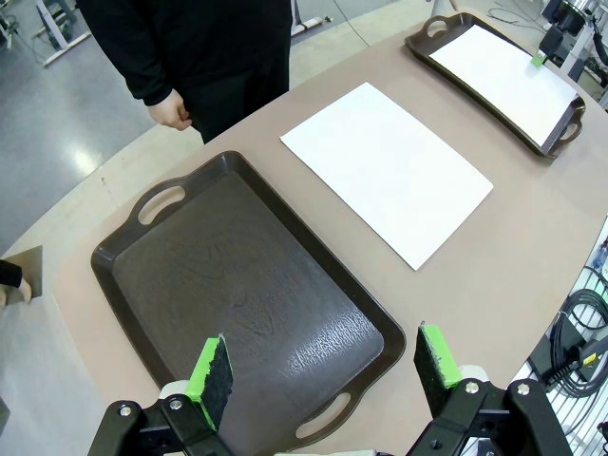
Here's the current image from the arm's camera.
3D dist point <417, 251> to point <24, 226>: 80.9 inches
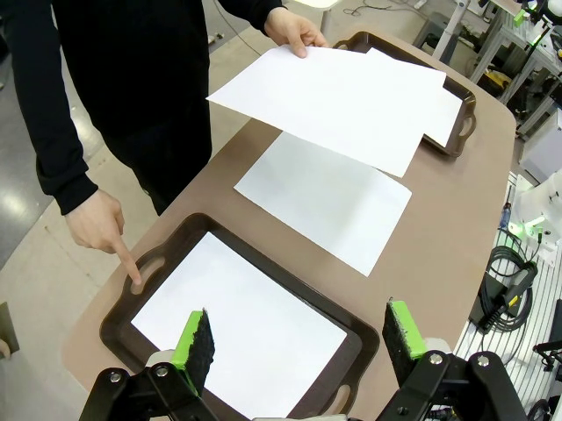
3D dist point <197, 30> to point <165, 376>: 26.7 inches
